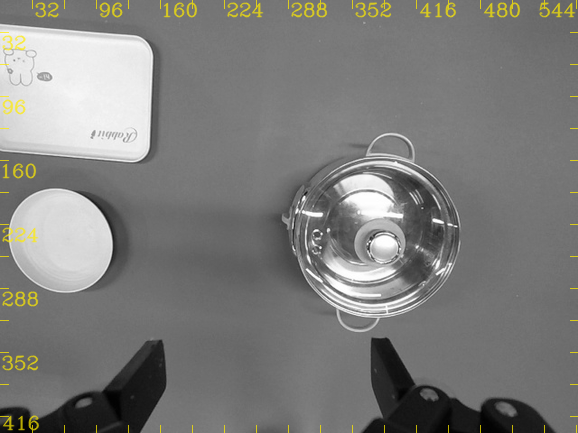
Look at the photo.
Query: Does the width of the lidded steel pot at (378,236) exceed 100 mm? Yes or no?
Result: Yes.
